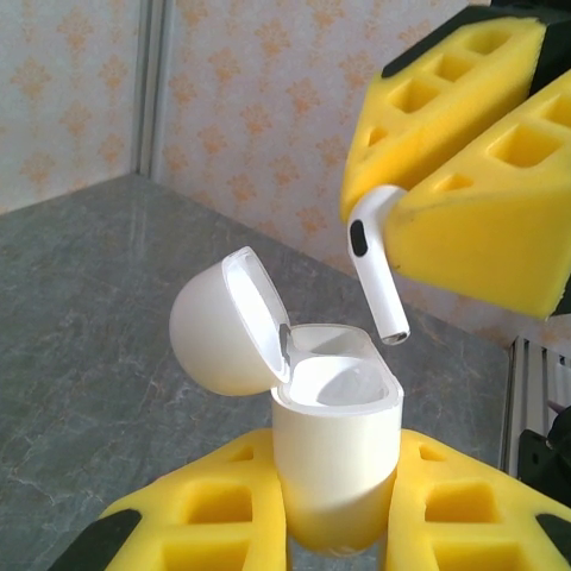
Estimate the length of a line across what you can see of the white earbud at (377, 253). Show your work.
Actual span: about 3.0 cm
Edge pixels: (375, 188), (380, 338)
Span in the image = sqrt((380 - 375)^2 + (338 - 188)^2) = 150 px
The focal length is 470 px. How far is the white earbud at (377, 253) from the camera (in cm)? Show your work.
Distance = focal length * actual span / span in the image = 470 * 3.0 / 150 = 9.4 cm
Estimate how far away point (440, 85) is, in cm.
10.6
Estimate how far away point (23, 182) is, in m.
0.66
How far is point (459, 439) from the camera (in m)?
0.53
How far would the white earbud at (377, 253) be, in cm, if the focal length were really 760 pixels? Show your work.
Distance = focal length * actual span / span in the image = 760 * 3.0 / 150 = 15.2 cm
